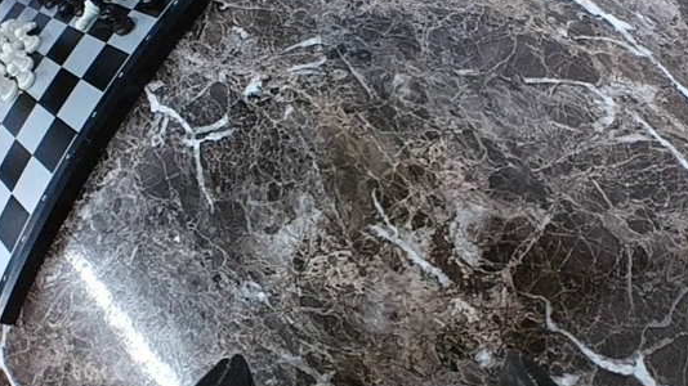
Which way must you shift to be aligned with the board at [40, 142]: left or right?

left

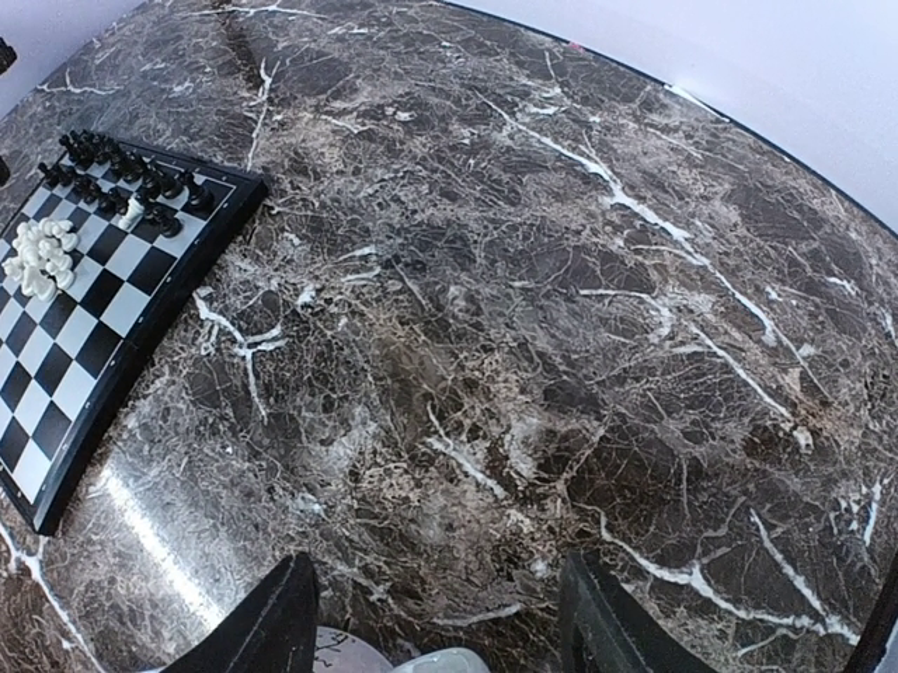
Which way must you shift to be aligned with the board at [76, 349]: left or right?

left

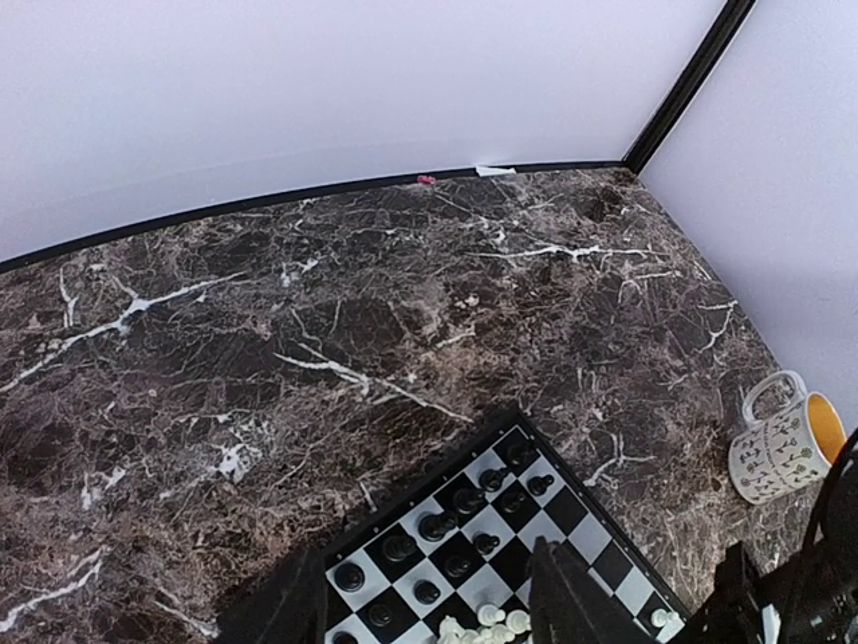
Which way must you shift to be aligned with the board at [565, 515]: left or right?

right

